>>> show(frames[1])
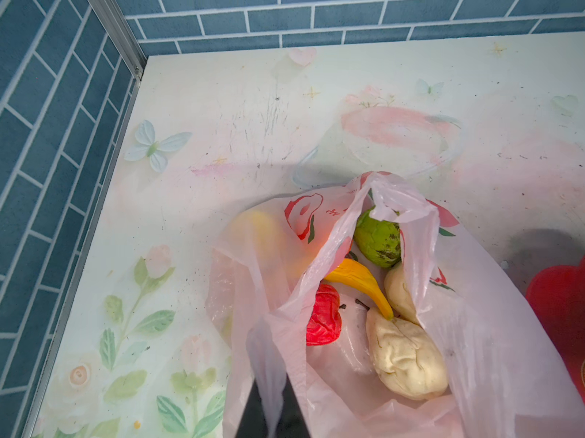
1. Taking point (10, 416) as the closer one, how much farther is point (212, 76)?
21.9 cm
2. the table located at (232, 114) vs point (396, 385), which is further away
The table located at (232, 114)
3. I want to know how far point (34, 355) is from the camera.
30.4 cm
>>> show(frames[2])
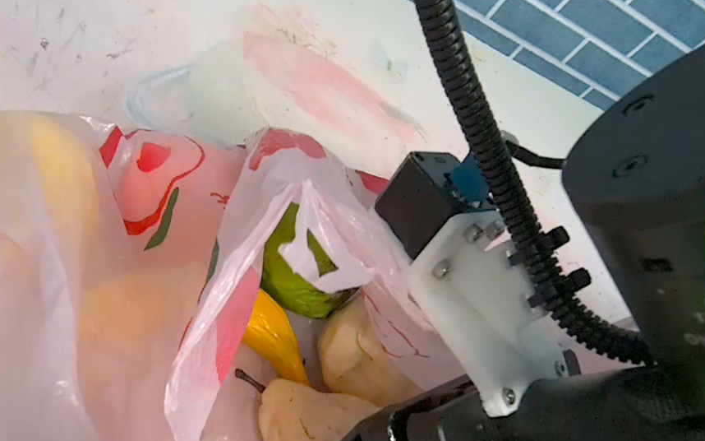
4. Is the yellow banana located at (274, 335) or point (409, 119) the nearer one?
The yellow banana located at (274, 335)
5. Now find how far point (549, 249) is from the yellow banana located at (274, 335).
17.5 cm
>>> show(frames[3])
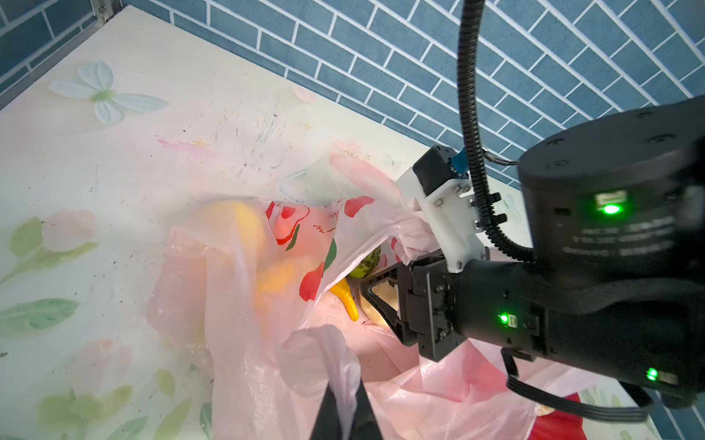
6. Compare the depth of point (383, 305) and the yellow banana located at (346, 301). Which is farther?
The yellow banana located at (346, 301)
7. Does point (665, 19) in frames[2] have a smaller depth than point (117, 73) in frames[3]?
No
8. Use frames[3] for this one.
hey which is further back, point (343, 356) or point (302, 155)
Point (302, 155)
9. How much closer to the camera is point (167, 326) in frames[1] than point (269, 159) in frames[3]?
10.0 cm
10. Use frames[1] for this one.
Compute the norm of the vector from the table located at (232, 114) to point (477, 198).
40.2 cm
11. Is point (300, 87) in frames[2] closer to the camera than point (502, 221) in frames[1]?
No
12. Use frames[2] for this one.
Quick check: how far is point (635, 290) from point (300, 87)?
38.4 cm
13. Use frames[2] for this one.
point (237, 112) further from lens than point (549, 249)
Yes
